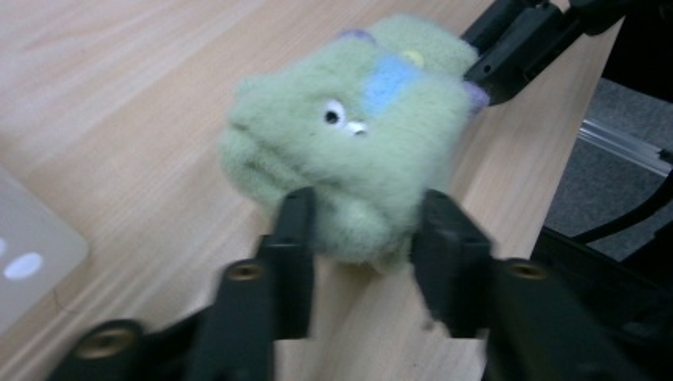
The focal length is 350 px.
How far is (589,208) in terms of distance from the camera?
92.4cm

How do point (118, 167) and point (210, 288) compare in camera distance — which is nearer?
point (210, 288)

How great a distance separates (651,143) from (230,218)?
4.507ft

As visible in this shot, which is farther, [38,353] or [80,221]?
[80,221]

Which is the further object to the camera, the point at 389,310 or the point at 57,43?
the point at 57,43

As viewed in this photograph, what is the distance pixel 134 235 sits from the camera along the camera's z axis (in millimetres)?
133

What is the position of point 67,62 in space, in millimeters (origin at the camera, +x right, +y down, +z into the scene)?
(-137, -65, 174)

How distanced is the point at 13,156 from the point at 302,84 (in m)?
0.132

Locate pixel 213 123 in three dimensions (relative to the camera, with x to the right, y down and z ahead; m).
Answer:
(-0.058, -0.032, 0.162)

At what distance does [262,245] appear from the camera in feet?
0.242

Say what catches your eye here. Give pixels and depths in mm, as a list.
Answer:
- toy [349,167]: 91 mm

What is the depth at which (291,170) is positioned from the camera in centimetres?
9.6

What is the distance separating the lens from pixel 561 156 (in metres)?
0.169

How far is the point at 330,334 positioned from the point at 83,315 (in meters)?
0.086

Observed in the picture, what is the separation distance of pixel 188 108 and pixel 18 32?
0.107 m

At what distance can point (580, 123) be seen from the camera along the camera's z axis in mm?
181

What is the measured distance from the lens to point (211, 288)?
0.414ft

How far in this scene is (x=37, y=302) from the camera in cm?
11.6
